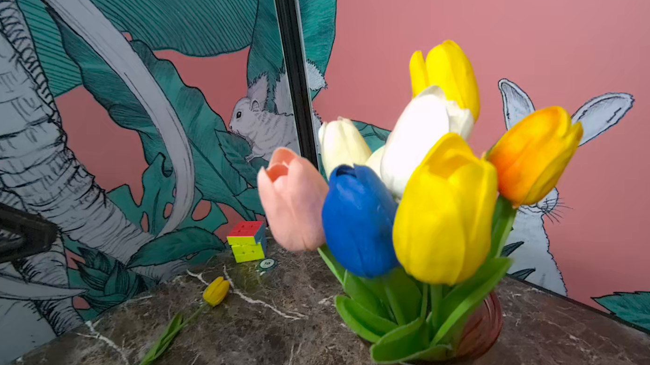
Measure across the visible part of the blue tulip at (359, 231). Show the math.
Real size: about 4.0 cm
Edge pixels: (358, 166), (361, 276)
Apparent size = sqrt((361 - 358)^2 + (276 - 166)^2) = 110 px
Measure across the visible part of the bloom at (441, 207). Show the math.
Real size: about 2.6 cm
Edge pixels: (401, 202), (492, 215)
Apparent size = sqrt((492 - 401)^2 + (215 - 202)^2) = 92 px
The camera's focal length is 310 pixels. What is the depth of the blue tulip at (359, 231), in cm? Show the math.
Depth = focal length * real size / apparent size = 310 * 4.0 / 110 = 11.3 cm
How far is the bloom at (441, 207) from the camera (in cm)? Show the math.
Depth = focal length * real size / apparent size = 310 * 2.6 / 92 = 8.8 cm
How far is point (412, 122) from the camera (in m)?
0.130
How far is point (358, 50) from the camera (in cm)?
61.2
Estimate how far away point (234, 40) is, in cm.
61.6
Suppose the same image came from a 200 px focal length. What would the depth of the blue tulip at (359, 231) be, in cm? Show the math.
Depth = focal length * real size / apparent size = 200 * 4.0 / 110 = 7.3 cm
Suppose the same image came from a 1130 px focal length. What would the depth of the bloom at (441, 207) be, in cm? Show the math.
Depth = focal length * real size / apparent size = 1130 * 2.6 / 92 = 31.9 cm
